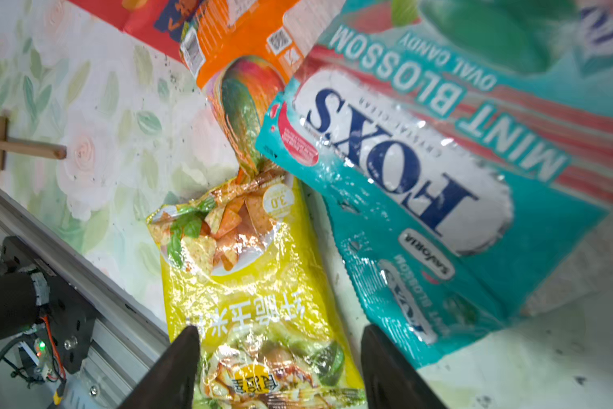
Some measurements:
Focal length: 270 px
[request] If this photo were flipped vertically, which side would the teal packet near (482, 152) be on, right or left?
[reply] Right.
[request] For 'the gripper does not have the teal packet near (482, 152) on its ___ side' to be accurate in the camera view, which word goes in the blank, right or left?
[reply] Left.
